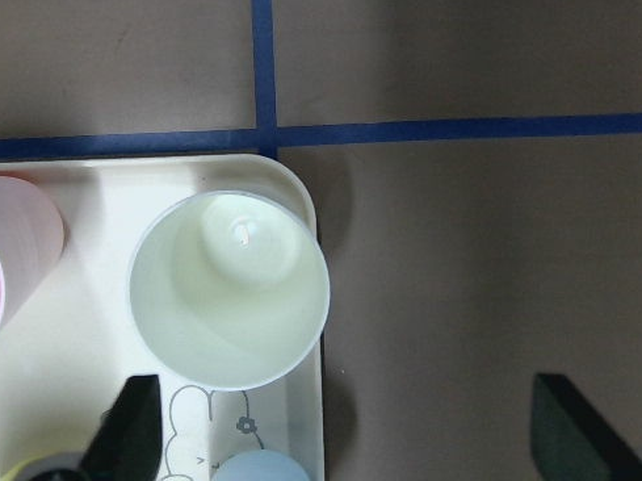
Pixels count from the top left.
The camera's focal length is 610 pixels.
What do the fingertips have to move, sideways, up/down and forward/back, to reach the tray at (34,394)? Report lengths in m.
Left: 0.16 m / down: 0.08 m / forward: 0.15 m
